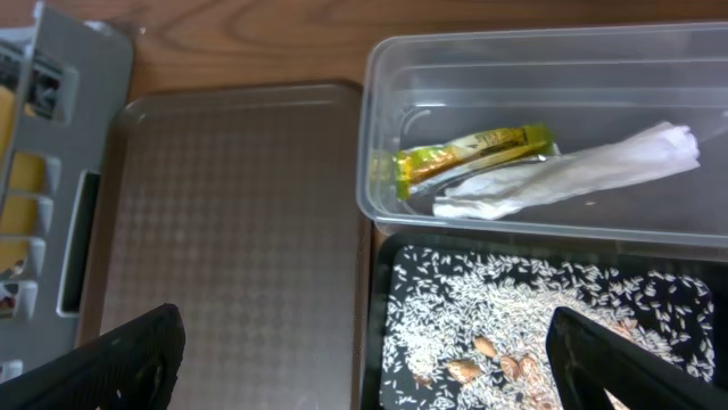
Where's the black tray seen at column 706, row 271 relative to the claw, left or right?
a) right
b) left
a
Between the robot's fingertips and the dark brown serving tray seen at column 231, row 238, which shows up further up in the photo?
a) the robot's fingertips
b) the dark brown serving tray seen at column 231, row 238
b
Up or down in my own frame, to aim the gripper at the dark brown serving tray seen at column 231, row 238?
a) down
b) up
a
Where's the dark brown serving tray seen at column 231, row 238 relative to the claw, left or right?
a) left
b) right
a
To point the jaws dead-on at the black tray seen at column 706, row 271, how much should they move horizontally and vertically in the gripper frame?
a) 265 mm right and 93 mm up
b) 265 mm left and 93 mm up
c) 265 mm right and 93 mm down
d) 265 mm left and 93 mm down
c
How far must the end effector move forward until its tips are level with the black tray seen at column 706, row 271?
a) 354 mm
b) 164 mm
b
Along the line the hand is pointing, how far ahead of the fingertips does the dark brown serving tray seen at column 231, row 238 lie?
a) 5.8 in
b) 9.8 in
b
